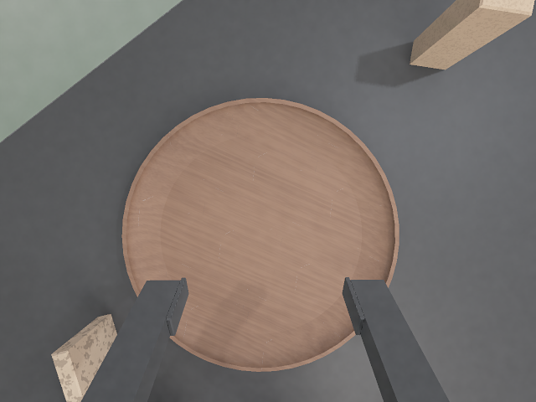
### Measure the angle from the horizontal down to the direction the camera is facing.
86 degrees

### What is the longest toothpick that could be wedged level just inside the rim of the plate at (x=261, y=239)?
7 in

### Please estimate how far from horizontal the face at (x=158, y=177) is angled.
20 degrees

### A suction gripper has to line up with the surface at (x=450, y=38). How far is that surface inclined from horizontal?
90 degrees

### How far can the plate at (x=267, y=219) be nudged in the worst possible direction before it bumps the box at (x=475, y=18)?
2 in

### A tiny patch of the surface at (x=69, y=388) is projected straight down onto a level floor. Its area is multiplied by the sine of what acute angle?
90 degrees

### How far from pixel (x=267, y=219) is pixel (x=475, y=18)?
6 in

